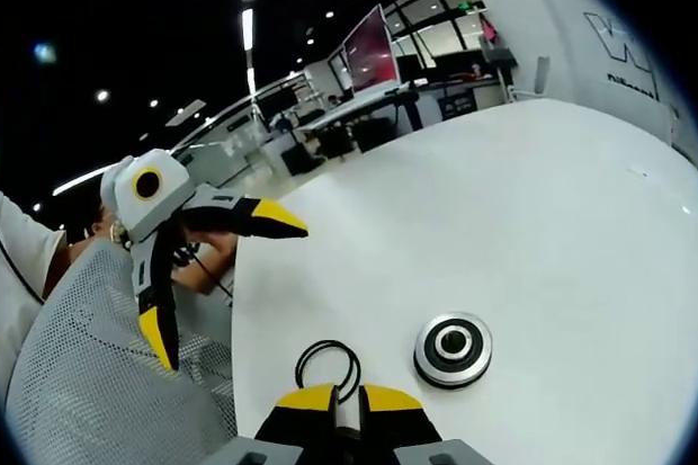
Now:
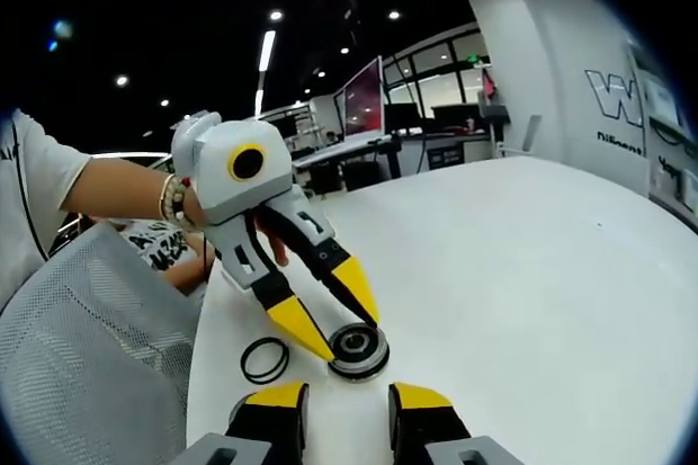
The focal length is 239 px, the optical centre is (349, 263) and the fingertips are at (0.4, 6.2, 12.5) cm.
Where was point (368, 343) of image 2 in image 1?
[470, 341]
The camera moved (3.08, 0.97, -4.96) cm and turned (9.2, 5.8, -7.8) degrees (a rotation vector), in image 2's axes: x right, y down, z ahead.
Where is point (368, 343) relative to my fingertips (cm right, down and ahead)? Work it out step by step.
Same point in image 1: (470, 341)
Lens distortion: too large to triangulate
Estimated depth ≈ 14.9 cm
Right of the camera ≈ 1.3 cm
Down from the camera ≈ 5.2 cm
Offset = (right, down, depth) - fingertips = (1.3, 5.2, 14.9) - (0.4, 6.2, 12.5) = (0.9, -1.0, 2.4) cm
Would closing now pinch that exact spot? no
